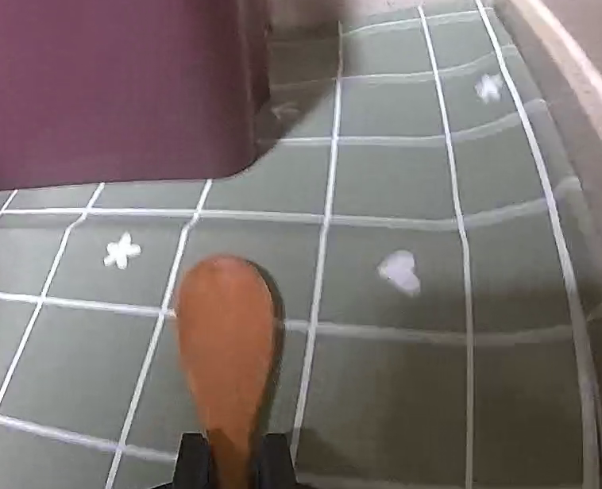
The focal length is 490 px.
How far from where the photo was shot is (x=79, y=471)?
0.388 feet

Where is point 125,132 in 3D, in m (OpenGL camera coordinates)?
(-0.068, 0.046, -0.182)

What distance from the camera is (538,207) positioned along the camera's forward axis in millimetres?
159

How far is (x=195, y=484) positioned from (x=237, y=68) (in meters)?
0.138

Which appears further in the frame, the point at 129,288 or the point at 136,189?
the point at 136,189

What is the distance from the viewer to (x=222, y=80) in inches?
6.62

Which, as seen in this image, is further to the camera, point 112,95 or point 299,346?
point 112,95

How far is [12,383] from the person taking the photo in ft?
0.452

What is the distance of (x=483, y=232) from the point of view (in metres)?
0.165

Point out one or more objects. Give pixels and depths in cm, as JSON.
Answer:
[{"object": "brown wooden spoon", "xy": [230, 331], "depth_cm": 14.3}, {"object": "green grid-patterned mat", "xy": [403, 386], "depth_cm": 13.5}]

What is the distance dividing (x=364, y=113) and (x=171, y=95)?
0.093m

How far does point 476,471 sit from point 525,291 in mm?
59

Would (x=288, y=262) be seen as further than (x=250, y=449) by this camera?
Yes

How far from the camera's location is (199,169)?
196 millimetres

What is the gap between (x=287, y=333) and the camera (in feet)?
0.487

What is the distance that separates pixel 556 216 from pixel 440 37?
13.8 centimetres

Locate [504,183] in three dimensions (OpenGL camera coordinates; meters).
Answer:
(0.077, 0.025, -0.173)

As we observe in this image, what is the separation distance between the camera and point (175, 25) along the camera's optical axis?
14.7 cm
